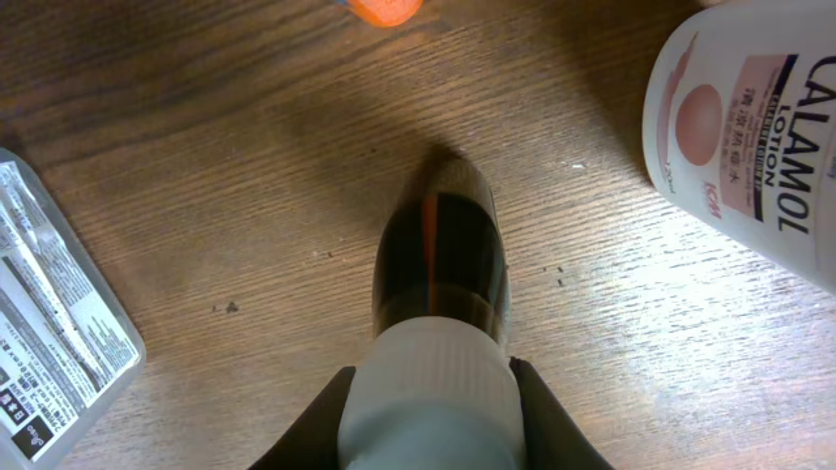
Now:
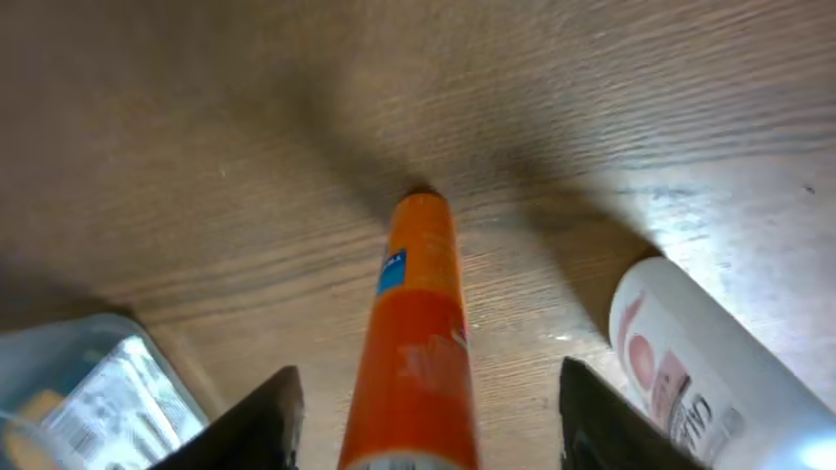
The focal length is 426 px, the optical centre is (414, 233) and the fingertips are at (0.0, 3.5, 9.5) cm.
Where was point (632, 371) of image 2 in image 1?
[681, 155]
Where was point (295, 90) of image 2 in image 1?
out of view
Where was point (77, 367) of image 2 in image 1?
out of view
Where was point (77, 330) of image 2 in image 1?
out of view
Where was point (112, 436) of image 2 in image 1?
out of view
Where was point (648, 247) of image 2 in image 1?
[689, 7]
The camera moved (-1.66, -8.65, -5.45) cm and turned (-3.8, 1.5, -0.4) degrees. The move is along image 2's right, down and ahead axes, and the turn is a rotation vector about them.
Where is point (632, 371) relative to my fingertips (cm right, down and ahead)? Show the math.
In image 1: (681, 155)
Lens distortion: small
Without the rotation = (681, 155) rotated by (3.8, -1.5, 0.4) degrees = (670, 129)
Disparity in y = 129 - 371 = -242 px
Pixels from centre = 129 - 233 = -104 px
Depth = (focal length * move down - pixels from centre * move ahead) / disparity = (426 * (-8.65) - (-104) * (-5.45)) / (-242) = (-3684.9 - 566.8) / (-242) = -4251.7 / (-242) = 17.6 cm
Right of the camera = (x - centre x) * depth / focal length = (632 - 414) * 17.6 / 426 = 9.0 cm
Down from the camera = (y - centre y) * depth / focal length = (371 - 233) * 17.6 / 426 = 5.7 cm
From the fingertips = (right, down, depth) - fingertips = (9.0, 5.7, 17.6) - (0.0, 3.5, 9.5) = (9.0, 2.2, 8.1) cm
If I closed now, would that point be between the fingertips? no
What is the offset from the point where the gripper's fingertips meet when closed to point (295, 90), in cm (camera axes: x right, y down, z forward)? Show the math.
In image 1: out of view, so can't triangulate
Estimated depth: about 16.4 cm
Right of the camera = (x - centre x) * depth / focal length = (295 - 414) * 16.4 / 426 = -4.6 cm
Down from the camera = (y - centre y) * depth / focal length = (90 - 233) * 16.4 / 426 = -5.5 cm
From the fingertips = (right, down, depth) - fingertips = (-4.6, -5.5, 16.4) - (0.0, 3.5, 9.5) = (-4.6, -9.0, 6.9) cm
If I closed now, would that point be between the fingertips? no
